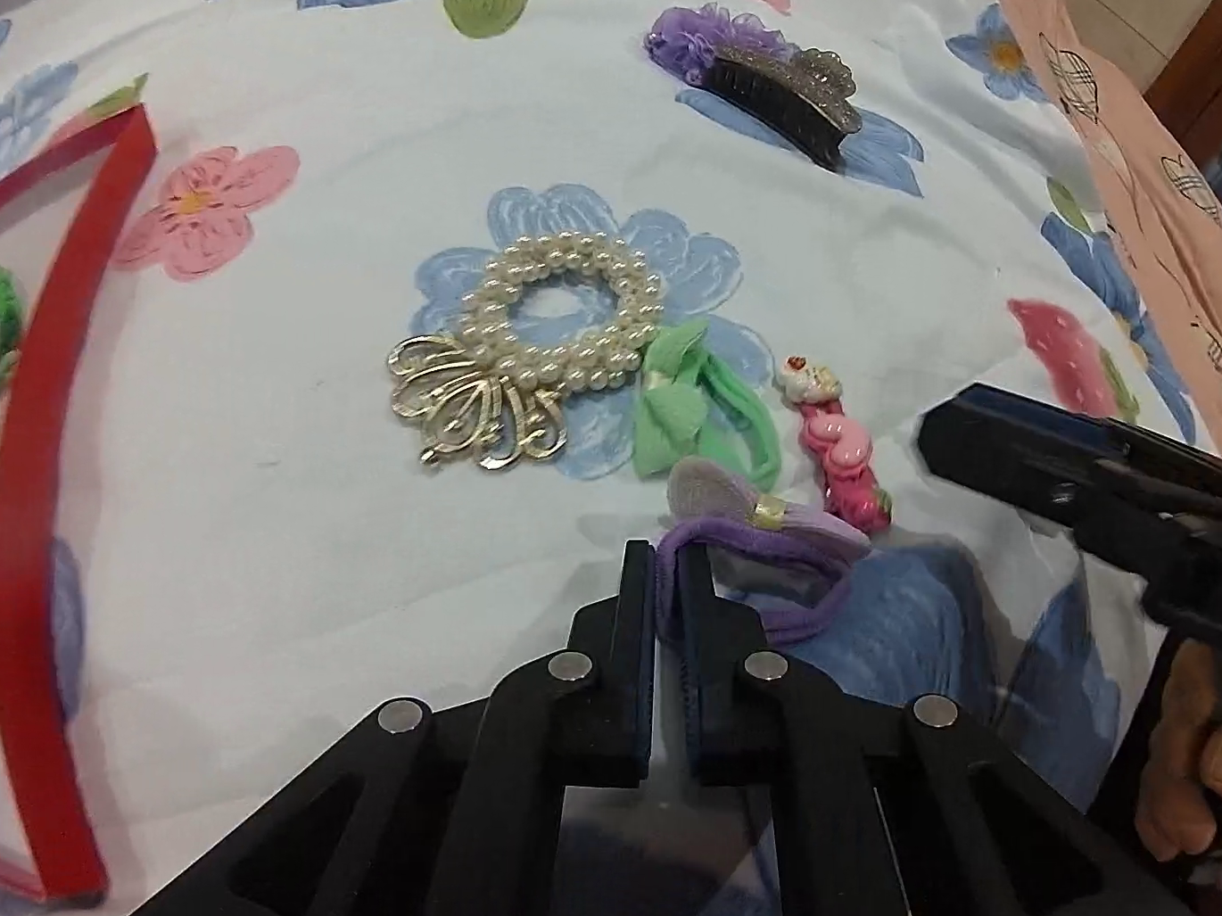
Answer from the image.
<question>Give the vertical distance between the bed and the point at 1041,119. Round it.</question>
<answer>4 centimeters</answer>
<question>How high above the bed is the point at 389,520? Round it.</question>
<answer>0 centimeters</answer>
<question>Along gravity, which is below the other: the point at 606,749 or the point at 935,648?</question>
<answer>the point at 935,648</answer>
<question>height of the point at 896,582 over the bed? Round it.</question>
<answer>2 centimeters</answer>
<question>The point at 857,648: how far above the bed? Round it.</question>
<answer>2 centimeters</answer>
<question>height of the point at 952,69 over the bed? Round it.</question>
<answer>2 centimeters</answer>
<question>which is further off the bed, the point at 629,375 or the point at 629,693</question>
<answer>the point at 629,693</answer>
